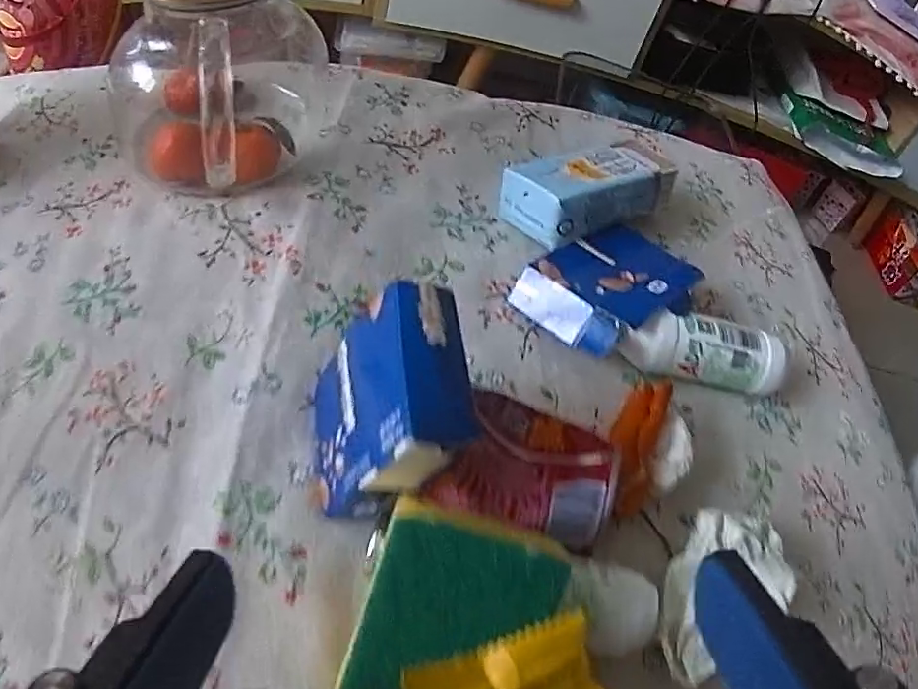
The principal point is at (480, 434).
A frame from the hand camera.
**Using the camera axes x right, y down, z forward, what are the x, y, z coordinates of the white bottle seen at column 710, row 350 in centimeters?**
(13.3, -2.3, 30.4)

